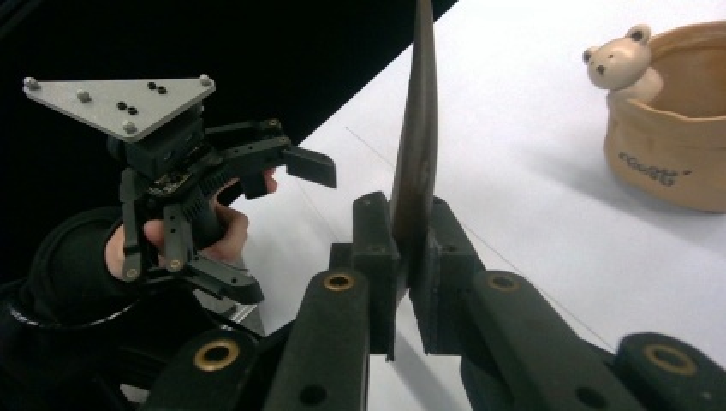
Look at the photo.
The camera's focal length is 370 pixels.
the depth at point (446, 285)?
Somewhere near 0.077m.
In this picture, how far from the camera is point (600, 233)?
0.239m or so.
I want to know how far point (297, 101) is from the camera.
About 1.063m from the camera.
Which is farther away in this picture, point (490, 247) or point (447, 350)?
Probably point (490, 247).
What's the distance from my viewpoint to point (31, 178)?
About 0.844m.
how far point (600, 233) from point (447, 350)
~0.208m
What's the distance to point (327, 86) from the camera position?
Looks like 1.091m.
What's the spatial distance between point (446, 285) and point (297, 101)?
About 1.054m.
